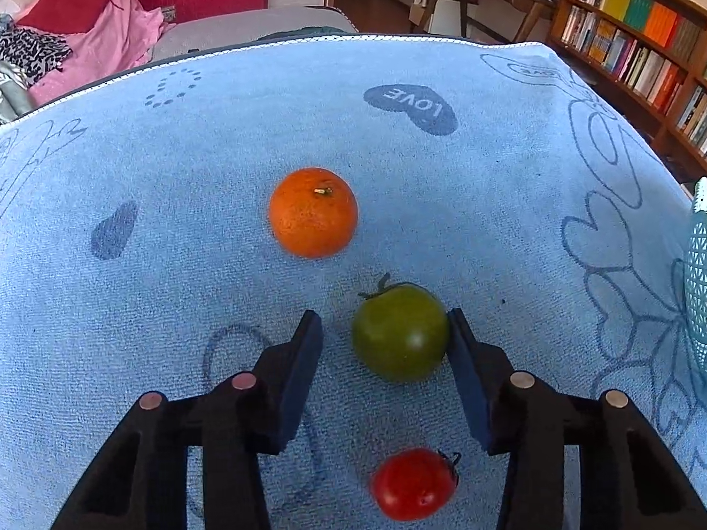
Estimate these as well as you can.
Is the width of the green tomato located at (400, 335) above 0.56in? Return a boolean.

true

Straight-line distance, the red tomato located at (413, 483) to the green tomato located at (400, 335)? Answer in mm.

about 50mm

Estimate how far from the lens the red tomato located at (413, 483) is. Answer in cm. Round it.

about 8cm

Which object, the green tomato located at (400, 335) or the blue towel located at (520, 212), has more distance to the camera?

the blue towel

